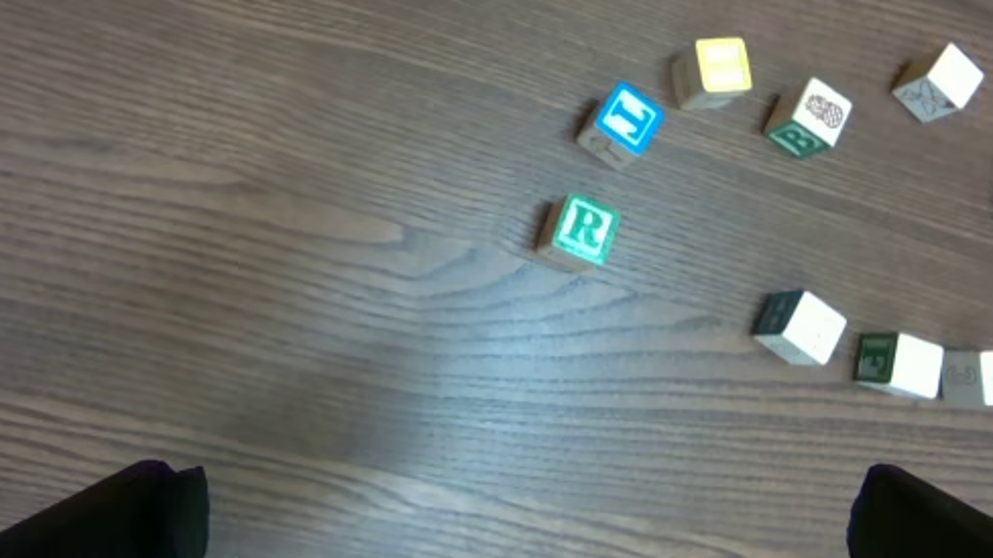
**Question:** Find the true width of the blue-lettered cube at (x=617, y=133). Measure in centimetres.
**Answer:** 3.3 cm wide.

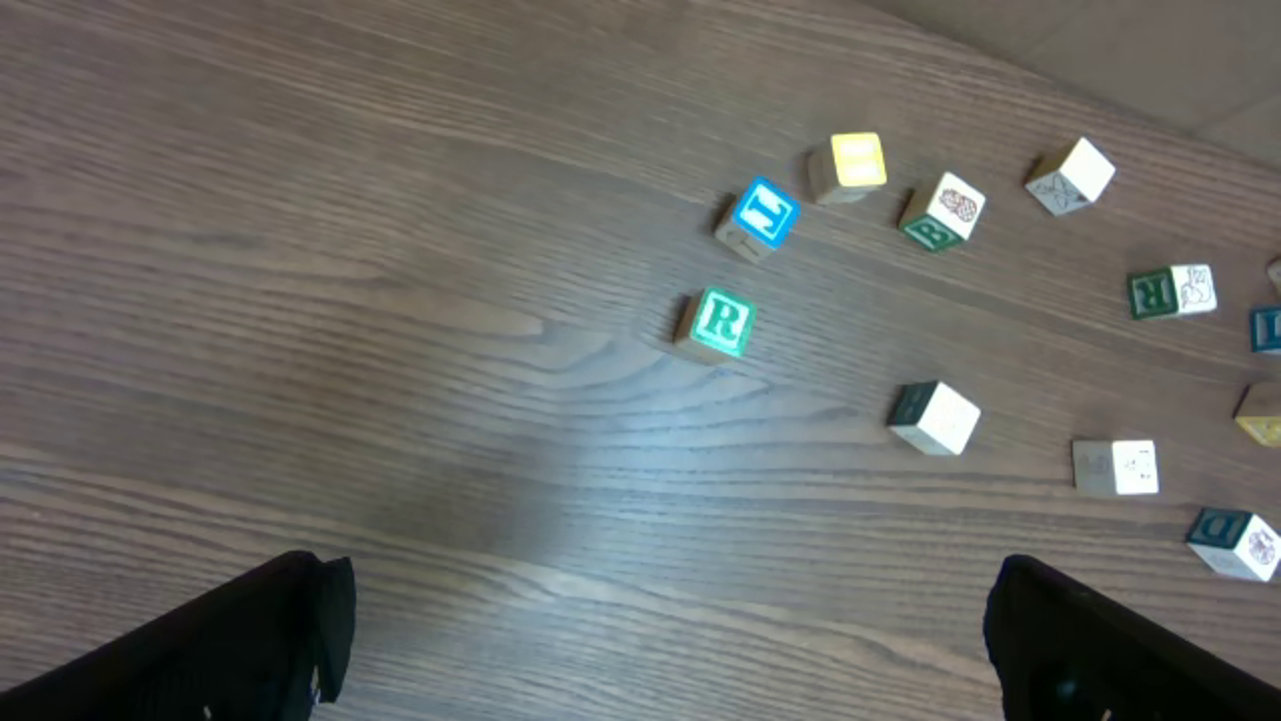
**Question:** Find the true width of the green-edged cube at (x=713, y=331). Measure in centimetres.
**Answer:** 3.6 cm wide.

